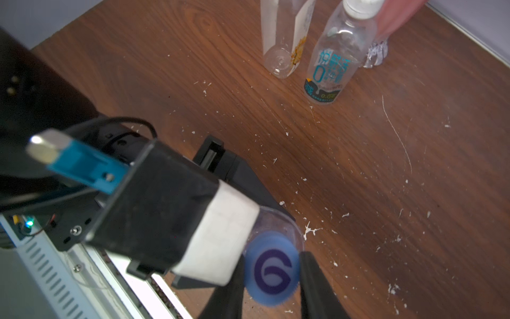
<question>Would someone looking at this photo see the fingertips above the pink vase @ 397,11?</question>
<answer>No.</answer>
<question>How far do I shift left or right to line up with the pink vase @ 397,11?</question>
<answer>19.2 cm to the right.</answer>
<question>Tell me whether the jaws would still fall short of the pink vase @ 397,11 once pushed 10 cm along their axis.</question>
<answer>Yes.</answer>
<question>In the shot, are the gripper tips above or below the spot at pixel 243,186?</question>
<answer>Below.</answer>
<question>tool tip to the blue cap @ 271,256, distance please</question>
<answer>1.8 cm.</answer>
